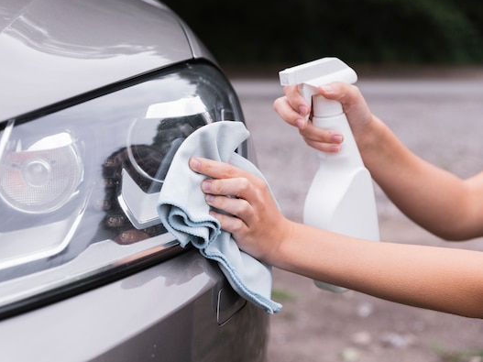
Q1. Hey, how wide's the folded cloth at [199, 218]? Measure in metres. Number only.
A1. 0.12

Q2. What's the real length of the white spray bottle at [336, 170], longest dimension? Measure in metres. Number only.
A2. 0.29

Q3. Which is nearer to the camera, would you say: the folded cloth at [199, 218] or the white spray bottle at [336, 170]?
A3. folded cloth

